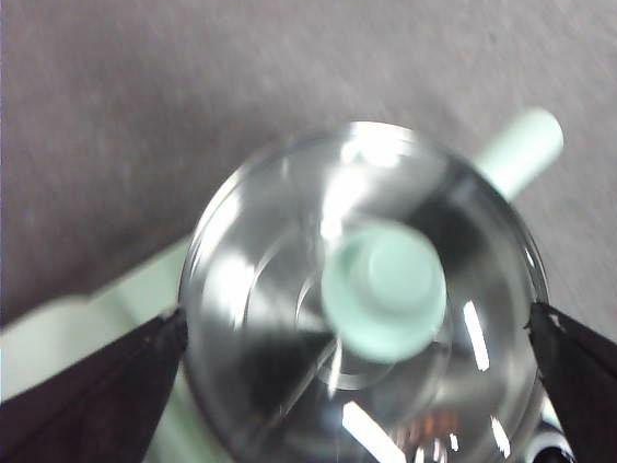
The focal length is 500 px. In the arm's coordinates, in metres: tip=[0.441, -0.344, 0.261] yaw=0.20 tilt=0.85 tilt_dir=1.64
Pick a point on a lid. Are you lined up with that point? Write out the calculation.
Lid: pixel (319, 375)
Spot straight below the gripper: (323, 385)
Gap right in the picture ≈ -0.002 m
Gap up in the picture ≈ 0.005 m
Picture right, in the arm's axes = (cos(yaw), sin(yaw)) = (cos(0.20), sin(0.20)) = (0.980, 0.199)
Picture up, in the arm's axes = (-sin(yaw), cos(yaw)) = (-0.199, 0.980)
Move = gap right × picture right + gap up × picture up = -0.002 × (0.980, 0.199) + 0.005 × (-0.199, 0.980) = (-0.003, 0.005) m
Target = tip + move = (0.441, -0.344) + (-0.003, 0.005) = (0.438, -0.339) m
Length of the move = √((-0.003)² + 0.005²) = 0.006 m
Lined up (within 0.02 m)? 0.006 < 0.02, so yes
